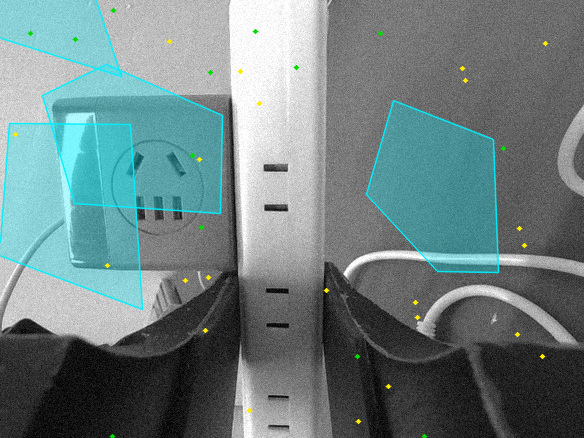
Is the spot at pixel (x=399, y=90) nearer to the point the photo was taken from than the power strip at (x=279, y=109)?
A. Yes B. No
B. No
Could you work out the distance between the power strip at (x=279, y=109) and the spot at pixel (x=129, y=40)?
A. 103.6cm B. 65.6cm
B. 65.6cm
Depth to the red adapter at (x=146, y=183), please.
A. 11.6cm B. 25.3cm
A. 11.6cm
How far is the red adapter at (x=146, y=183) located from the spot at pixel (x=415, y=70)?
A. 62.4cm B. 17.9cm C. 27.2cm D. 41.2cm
C. 27.2cm
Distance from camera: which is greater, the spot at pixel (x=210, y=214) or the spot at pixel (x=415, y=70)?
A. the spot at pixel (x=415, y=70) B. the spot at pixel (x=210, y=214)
A. the spot at pixel (x=415, y=70)
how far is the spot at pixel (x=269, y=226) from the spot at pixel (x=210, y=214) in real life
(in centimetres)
2.0cm
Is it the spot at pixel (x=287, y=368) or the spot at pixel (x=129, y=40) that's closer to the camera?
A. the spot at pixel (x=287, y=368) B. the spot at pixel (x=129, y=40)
A. the spot at pixel (x=287, y=368)
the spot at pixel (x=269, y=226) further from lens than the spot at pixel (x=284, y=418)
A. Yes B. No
B. No
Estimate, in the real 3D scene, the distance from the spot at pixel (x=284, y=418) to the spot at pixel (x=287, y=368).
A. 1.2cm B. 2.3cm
B. 2.3cm
